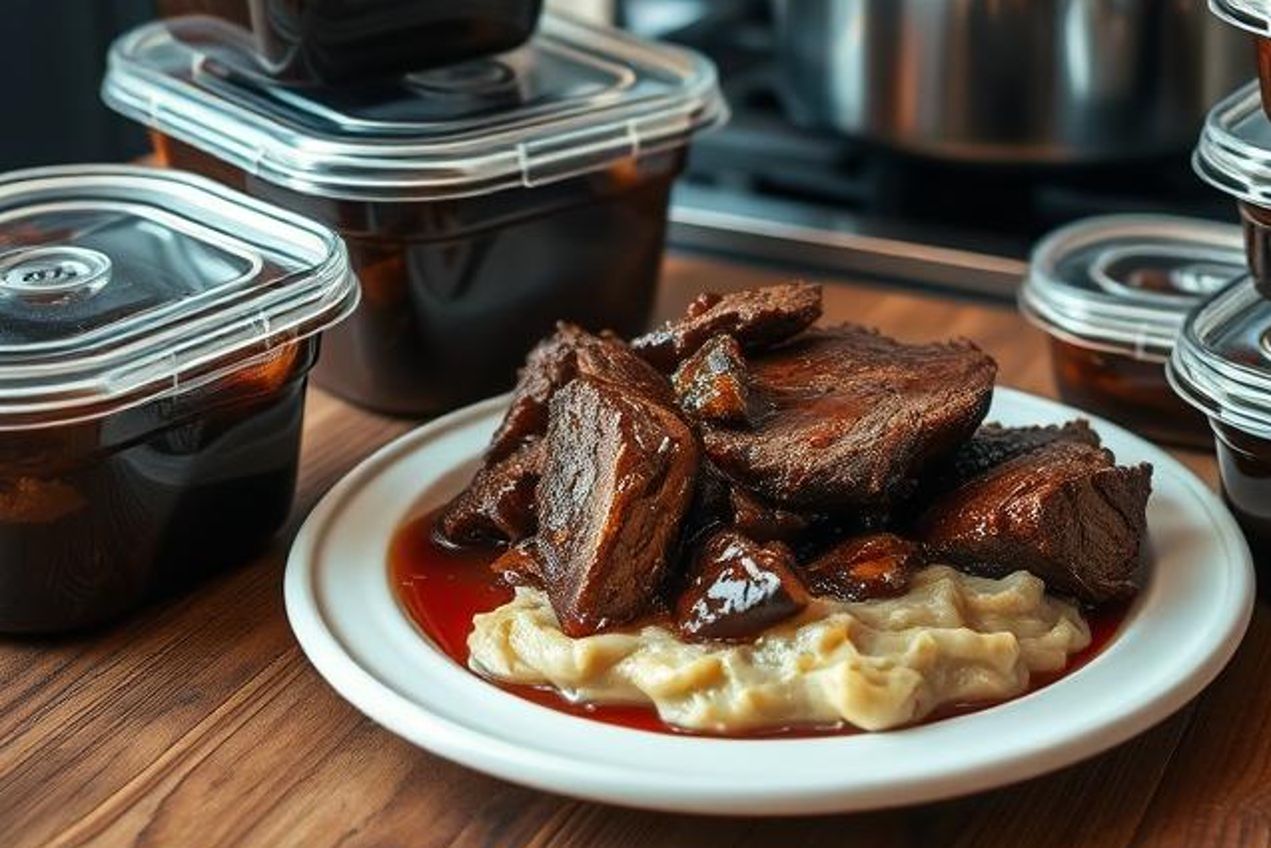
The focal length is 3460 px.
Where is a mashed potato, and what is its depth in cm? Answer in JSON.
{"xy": [801, 657], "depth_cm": 92.4}
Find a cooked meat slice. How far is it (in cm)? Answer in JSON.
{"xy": [852, 418], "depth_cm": 97.3}
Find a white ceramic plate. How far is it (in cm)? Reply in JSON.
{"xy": [749, 771], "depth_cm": 89.3}
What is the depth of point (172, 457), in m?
0.99
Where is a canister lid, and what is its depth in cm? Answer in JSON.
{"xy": [418, 110], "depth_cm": 113.1}
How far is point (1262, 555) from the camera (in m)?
1.02
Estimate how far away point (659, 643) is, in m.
0.94
